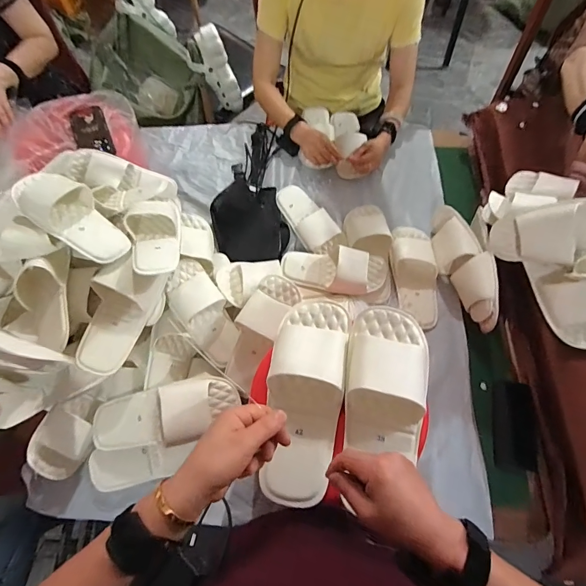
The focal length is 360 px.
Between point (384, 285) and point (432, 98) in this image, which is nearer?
point (384, 285)

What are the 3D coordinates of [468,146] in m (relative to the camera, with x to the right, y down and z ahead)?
(0.478, -0.398, 0.993)

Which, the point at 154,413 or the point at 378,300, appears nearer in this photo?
the point at 154,413

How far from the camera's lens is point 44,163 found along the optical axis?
0.84 m

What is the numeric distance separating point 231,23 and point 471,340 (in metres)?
2.33

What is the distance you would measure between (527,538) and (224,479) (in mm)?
664

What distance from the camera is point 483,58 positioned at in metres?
2.06

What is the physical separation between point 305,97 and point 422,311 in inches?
31.85

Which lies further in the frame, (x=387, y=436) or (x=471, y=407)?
(x=471, y=407)

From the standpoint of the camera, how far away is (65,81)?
1.27m

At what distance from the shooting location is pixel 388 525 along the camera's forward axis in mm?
347

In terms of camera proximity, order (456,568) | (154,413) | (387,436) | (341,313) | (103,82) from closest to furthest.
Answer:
(456,568) < (387,436) < (341,313) < (154,413) < (103,82)

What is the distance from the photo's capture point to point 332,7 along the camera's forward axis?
0.92 metres

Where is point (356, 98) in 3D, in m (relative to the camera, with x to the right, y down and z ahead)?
(0.205, -0.627, 1.173)

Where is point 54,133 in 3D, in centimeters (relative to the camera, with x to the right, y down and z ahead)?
(-56.1, -37.6, 85.9)

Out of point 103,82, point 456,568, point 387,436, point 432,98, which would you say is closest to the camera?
point 456,568

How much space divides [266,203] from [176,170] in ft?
0.98

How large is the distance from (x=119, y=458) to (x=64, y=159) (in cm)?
64.5

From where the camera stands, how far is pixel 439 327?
802 mm

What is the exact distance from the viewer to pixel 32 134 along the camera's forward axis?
0.84 m

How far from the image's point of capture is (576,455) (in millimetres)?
607

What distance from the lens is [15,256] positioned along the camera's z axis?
0.68m

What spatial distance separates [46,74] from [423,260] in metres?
1.34
